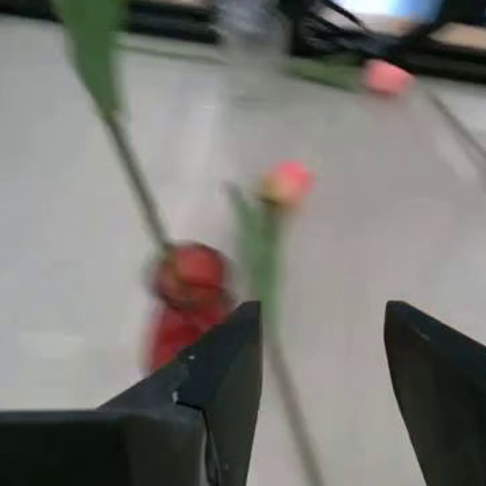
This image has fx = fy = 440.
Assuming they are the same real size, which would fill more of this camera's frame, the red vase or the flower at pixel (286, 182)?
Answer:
The red vase.
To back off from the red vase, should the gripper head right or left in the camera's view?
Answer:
Right.
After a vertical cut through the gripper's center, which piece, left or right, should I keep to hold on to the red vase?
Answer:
Left.
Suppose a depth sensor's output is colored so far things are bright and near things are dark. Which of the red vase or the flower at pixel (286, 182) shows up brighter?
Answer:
The flower.
